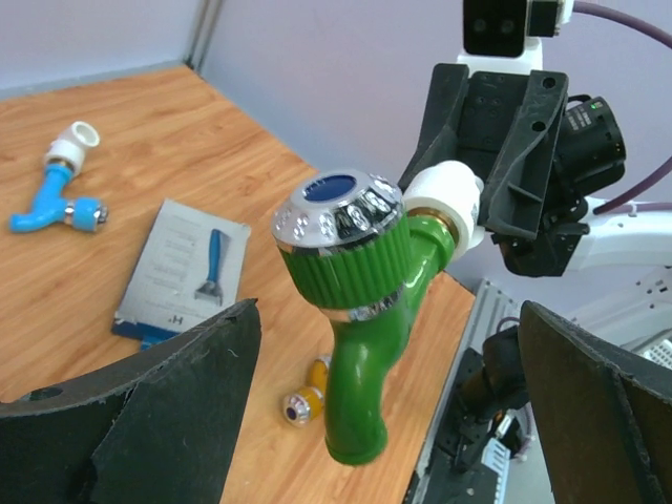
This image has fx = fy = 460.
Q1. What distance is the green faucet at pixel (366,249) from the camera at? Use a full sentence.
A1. The green faucet at pixel (366,249) has a depth from the camera of 0.117 metres.

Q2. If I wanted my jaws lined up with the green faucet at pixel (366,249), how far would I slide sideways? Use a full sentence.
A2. The side offset from the fingertips to the green faucet at pixel (366,249) works out to 0.005 metres left.

